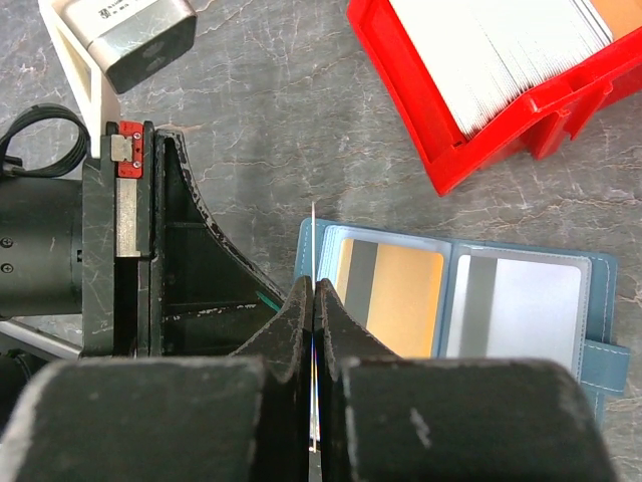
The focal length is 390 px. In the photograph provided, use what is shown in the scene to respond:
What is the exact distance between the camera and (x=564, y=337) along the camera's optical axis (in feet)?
0.592

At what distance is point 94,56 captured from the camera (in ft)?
0.450

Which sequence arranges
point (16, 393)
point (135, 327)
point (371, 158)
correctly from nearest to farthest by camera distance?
point (135, 327) < point (371, 158) < point (16, 393)

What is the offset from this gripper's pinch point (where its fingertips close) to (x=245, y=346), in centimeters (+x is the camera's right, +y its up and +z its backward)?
(-1.4, -0.6, 6.2)

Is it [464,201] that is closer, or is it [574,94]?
[574,94]

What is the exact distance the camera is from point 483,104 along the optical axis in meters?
0.164

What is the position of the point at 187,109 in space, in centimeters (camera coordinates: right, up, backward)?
(-9.9, 10.0, -29.4)

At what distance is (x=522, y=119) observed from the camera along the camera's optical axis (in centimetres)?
14.1

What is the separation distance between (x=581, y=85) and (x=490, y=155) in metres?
0.038

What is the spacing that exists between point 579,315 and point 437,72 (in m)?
0.129

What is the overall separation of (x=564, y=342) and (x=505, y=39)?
13.7 centimetres

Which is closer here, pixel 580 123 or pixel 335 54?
pixel 580 123

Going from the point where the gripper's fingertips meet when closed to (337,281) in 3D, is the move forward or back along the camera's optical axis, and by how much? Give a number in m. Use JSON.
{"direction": "forward", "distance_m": 0.069}

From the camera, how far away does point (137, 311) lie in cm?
15.3

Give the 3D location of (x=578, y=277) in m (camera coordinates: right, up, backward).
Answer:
(0.123, -0.017, -0.184)

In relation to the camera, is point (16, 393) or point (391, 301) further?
point (16, 393)

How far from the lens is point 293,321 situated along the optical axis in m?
0.101

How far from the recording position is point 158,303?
15.6 cm

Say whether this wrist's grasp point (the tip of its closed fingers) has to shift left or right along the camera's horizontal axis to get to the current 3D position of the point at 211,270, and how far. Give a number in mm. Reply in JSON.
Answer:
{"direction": "left", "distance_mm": 46}

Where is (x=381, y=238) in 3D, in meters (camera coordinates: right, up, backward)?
(0.034, 0.002, -0.216)

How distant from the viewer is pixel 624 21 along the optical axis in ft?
0.631

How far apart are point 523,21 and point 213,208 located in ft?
0.679

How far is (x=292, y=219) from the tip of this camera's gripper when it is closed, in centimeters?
10.9

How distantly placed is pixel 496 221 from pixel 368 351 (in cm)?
15.6

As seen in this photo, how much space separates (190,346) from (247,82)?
190 millimetres

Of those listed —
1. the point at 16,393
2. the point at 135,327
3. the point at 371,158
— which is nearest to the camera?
the point at 135,327

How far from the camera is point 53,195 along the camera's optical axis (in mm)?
149
